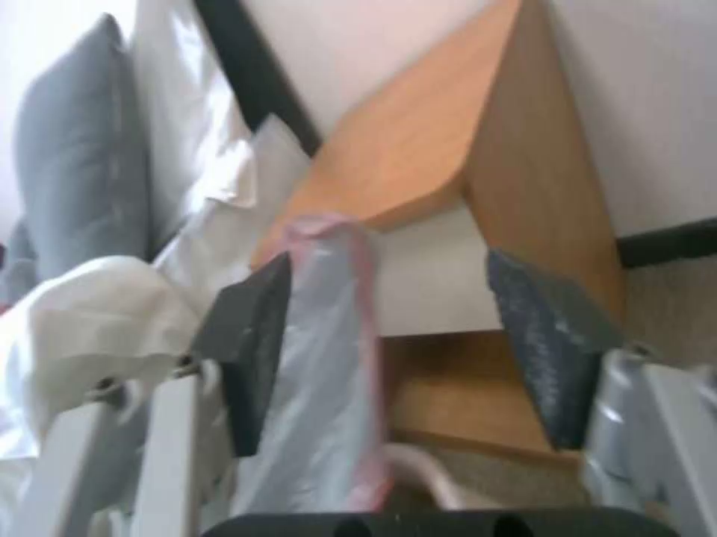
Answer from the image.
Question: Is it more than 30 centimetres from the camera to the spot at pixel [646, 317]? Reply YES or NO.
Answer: YES.

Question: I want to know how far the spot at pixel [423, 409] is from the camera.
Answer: About 69.3 centimetres.

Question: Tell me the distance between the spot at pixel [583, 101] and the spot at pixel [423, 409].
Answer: About 47.1 centimetres.

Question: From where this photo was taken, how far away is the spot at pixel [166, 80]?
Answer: About 67.9 centimetres.

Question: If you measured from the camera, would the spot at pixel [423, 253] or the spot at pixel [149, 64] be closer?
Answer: The spot at pixel [423, 253].

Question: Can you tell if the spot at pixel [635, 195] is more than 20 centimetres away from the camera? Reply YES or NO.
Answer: YES.

